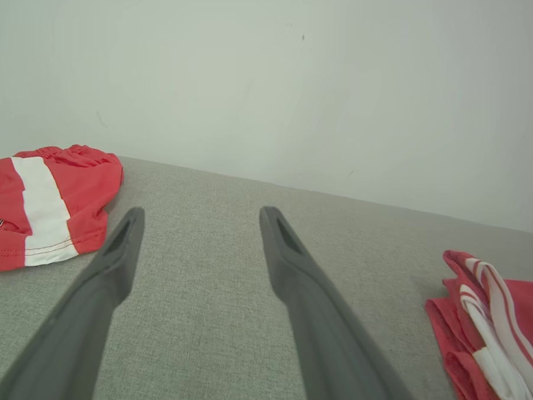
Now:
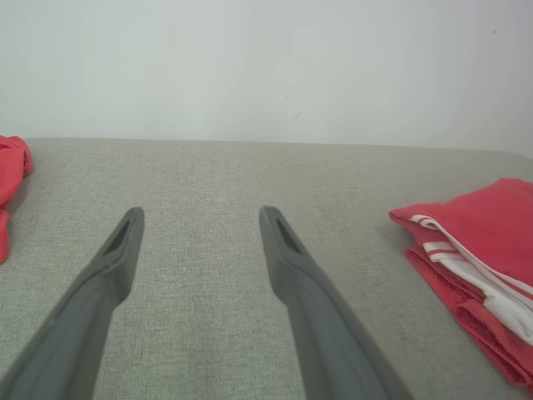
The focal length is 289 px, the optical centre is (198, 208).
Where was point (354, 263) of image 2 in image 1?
[389, 312]
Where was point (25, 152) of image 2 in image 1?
[121, 168]
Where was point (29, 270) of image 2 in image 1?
hidden
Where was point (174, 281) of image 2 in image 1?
[229, 292]
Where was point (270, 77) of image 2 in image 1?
[332, 134]
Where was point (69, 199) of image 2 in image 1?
[150, 211]
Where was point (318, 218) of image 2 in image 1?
[361, 267]
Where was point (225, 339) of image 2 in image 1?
[267, 347]
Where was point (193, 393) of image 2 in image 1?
[236, 381]
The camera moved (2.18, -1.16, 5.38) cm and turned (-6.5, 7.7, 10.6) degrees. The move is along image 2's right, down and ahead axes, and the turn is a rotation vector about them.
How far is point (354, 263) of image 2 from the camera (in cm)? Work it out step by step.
In image 1: (389, 312)
Lens distortion: small
With the camera's turn undone = (389, 312) rotated by (6.5, -7.7, -10.6) degrees = (345, 241)
Shift in y = 241 − 263 = -22 px
Pixels from centre = 241 − 208 = 33 px
Depth = (focal length × move down − pixels from centre × move ahead) ÷ shift = (289 × (-1.16) − 33 × 5.38) ÷ (-22) = (-335.24 − 177.54) ÷ (-22) = -512.78 ÷ (-22) = 23.3 cm
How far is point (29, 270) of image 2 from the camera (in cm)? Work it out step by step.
In image 1: hidden, so can't triangulate
Depth by eye ≈ 21.7 cm
